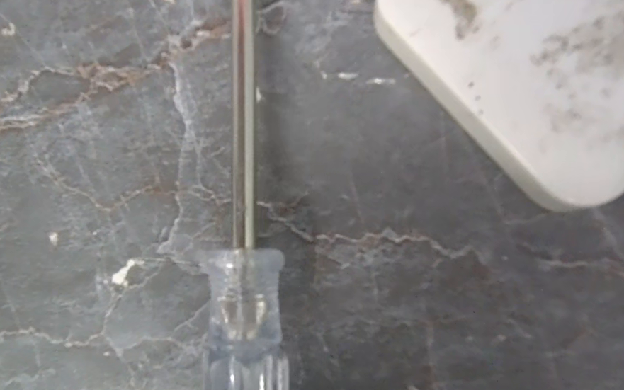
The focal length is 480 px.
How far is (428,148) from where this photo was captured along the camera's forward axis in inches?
3.87

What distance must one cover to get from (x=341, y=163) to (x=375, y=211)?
0.011 m

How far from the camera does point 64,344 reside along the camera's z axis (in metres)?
0.104

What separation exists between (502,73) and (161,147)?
0.224 ft

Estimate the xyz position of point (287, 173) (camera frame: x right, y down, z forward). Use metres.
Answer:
(-0.006, -0.004, 0.101)

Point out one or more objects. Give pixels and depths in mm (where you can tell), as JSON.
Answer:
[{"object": "loose cover", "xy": [574, 20], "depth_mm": 88}, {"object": "clear screwdriver", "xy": [246, 381]}]

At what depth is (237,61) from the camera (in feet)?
0.337

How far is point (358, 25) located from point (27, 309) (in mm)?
96

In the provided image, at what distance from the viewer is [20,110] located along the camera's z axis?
0.108 metres

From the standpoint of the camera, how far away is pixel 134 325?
10.2cm

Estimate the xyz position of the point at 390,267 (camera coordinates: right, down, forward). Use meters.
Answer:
(0.015, 0.014, 0.097)

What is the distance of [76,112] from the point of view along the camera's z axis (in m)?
0.107

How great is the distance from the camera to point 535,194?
0.093 meters

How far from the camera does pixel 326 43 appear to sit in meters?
0.102

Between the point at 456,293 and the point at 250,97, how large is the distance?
0.183 feet
